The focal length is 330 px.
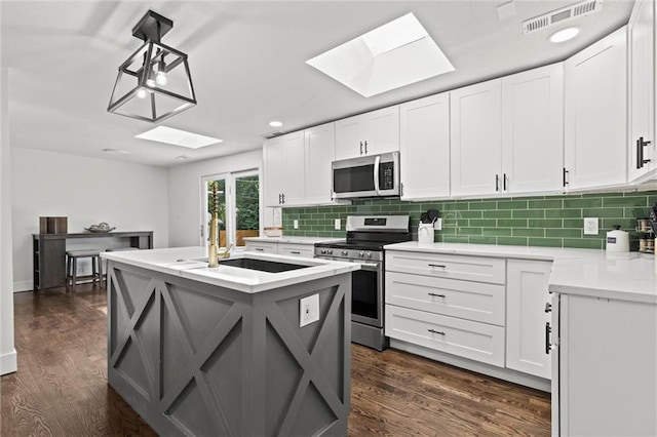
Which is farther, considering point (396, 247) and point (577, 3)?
point (396, 247)

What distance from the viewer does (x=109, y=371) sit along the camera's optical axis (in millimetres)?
2379

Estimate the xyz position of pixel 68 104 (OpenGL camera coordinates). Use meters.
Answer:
(-2.56, 1.12, -3.22)

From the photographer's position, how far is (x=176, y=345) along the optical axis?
5.64ft

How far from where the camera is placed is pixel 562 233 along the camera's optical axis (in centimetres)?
262

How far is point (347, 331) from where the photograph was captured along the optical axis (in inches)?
69.0

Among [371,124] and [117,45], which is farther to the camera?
[371,124]

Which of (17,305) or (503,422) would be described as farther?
(17,305)

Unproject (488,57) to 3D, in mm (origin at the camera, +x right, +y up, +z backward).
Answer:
(1138, 1145, -2340)

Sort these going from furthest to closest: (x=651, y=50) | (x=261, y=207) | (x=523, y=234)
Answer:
(x=261, y=207)
(x=523, y=234)
(x=651, y=50)

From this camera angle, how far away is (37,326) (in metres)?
3.59

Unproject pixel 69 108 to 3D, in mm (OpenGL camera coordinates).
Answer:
(-2638, 1123, -3340)

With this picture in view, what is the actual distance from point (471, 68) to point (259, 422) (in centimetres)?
267

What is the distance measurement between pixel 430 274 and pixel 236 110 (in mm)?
2523

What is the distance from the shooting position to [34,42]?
211 cm

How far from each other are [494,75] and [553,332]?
216 cm

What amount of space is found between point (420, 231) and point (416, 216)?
0.68 ft

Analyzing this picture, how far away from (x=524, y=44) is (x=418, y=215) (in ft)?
5.63

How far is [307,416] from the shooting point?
156cm

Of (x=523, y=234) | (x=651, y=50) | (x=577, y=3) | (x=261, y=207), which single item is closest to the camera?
(x=651, y=50)

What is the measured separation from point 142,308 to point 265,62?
1.86 metres

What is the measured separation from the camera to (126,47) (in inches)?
85.7

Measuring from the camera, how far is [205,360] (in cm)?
151
